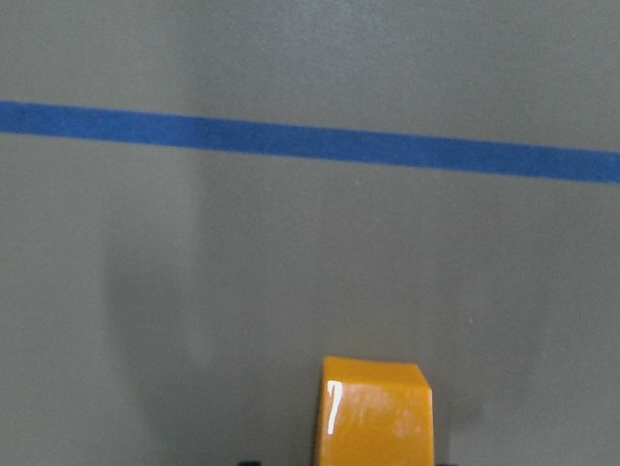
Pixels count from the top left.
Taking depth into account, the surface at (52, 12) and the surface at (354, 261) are 12.1 cm apart.
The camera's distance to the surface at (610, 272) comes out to 14.9 cm.
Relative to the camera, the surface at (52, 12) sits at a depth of 14.2 cm.
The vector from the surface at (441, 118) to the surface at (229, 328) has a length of 9.5 cm.
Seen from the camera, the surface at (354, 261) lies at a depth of 14.8 cm.
